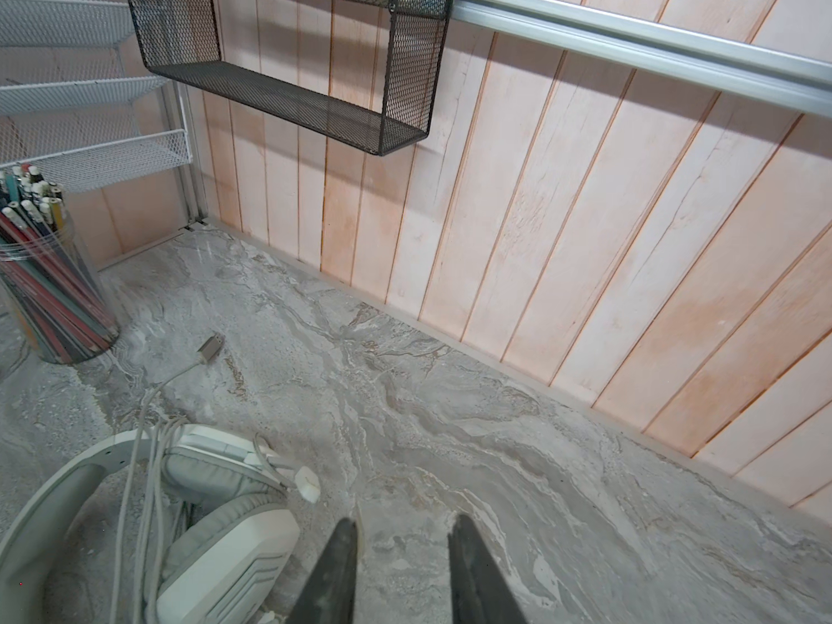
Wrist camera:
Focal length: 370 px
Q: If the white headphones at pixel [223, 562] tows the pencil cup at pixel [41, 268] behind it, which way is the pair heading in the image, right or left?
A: right
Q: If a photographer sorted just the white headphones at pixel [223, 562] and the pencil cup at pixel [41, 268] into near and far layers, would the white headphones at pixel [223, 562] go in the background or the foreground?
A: the foreground
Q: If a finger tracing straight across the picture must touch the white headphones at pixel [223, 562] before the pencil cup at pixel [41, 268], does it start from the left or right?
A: right
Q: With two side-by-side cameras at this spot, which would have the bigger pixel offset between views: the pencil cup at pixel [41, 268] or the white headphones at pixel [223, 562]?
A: the white headphones
